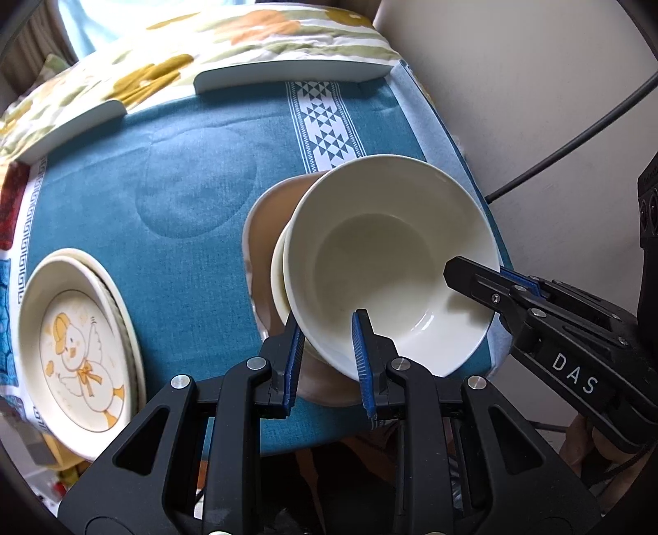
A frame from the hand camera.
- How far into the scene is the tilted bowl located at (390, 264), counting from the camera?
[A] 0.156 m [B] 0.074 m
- [A]
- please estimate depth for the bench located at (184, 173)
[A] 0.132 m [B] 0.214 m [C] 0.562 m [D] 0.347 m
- [B]
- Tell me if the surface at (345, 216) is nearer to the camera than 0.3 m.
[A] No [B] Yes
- [B]
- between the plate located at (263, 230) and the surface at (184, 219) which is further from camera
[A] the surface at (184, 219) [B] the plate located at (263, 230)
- [A]
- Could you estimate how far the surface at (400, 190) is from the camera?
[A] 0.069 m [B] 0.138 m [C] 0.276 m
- [B]
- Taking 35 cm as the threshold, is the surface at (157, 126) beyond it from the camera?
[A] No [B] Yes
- [A]
